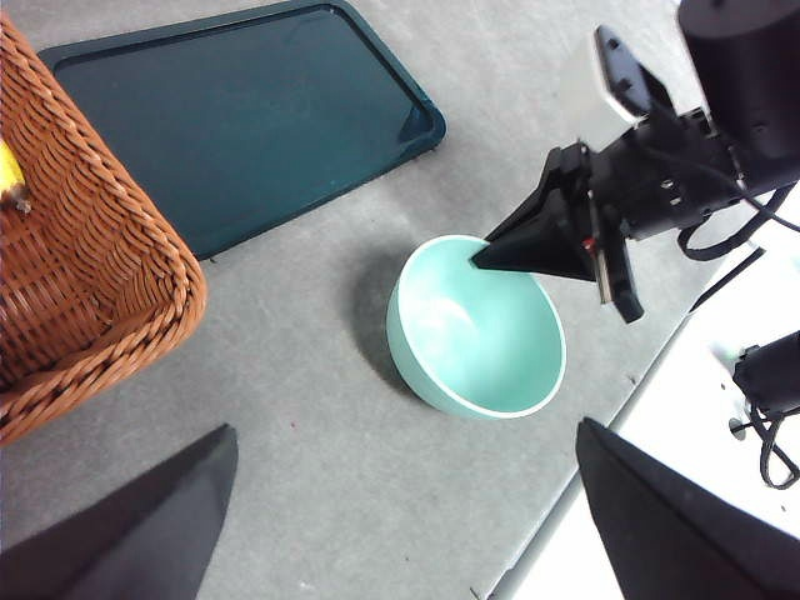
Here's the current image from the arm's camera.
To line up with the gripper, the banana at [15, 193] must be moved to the right in this image.
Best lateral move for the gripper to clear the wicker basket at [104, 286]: right.
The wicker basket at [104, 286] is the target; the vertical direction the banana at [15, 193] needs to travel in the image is down.
